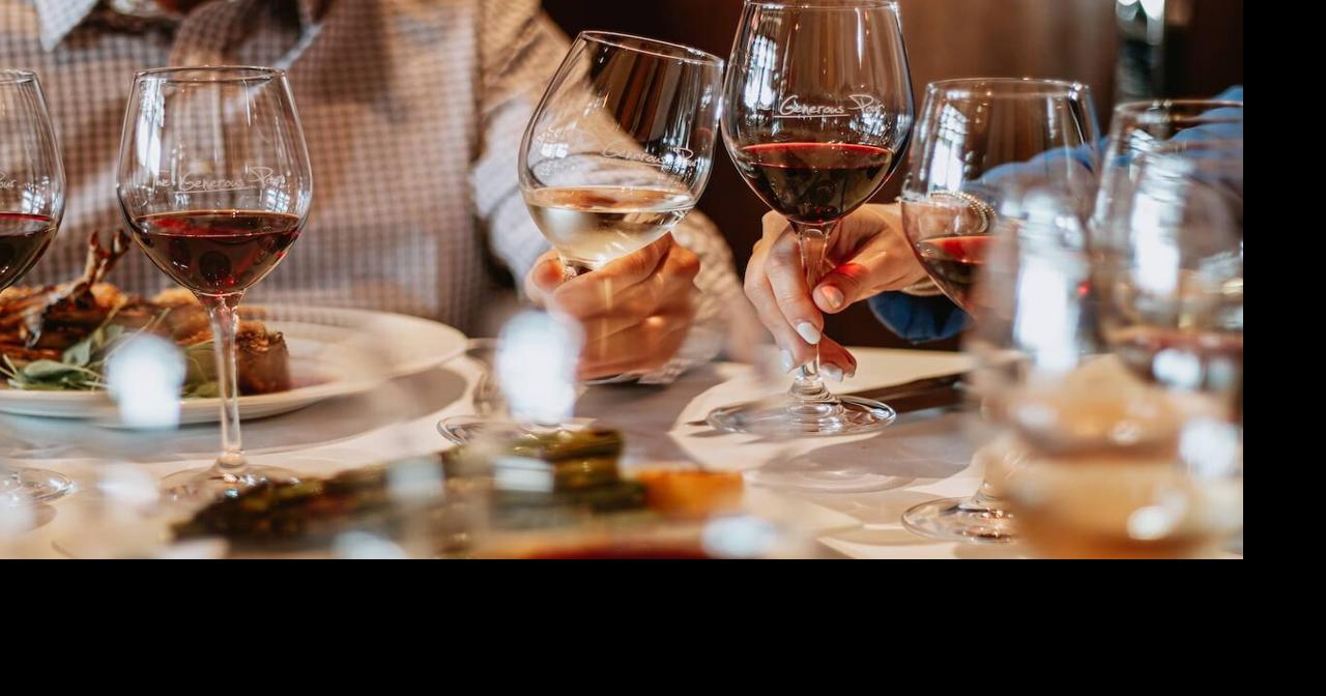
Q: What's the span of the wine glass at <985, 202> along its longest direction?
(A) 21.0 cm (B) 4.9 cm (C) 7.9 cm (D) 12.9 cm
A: A
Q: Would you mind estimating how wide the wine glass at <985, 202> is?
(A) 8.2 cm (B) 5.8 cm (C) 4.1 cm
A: A
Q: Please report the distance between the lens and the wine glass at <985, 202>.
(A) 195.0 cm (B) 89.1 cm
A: B
